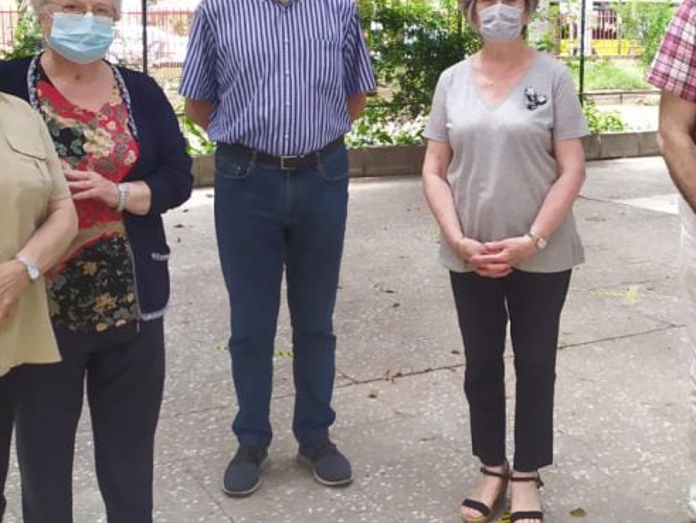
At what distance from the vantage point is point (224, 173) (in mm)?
3147

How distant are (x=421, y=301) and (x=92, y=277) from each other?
3.05m

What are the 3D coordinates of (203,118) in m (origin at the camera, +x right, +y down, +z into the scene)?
(-0.44, -0.45, 3.25)

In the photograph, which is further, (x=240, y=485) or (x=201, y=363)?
(x=201, y=363)

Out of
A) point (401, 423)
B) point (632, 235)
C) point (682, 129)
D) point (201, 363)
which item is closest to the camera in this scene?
point (682, 129)

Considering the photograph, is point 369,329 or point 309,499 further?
point 369,329

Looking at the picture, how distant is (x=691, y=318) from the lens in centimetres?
268

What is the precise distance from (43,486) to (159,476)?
0.78 m

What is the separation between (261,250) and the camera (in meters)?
3.16

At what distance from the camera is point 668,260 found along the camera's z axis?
6.17m

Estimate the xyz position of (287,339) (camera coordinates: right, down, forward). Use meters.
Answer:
(-0.27, 0.35, 4.81)

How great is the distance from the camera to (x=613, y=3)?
75.7 ft

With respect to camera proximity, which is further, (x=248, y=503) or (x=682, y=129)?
(x=248, y=503)

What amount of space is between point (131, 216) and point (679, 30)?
1.45 meters

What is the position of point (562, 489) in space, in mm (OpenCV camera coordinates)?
(664, 702, 3238)

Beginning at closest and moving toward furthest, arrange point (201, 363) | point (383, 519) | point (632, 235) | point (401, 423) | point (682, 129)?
1. point (682, 129)
2. point (383, 519)
3. point (401, 423)
4. point (201, 363)
5. point (632, 235)

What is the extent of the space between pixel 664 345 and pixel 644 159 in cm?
633

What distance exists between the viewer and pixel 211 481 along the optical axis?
3.39 metres

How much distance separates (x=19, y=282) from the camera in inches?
84.5

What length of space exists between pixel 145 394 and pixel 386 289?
3029mm

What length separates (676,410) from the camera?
150 inches

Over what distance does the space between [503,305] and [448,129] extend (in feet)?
1.71

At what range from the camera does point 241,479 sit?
3.27 m
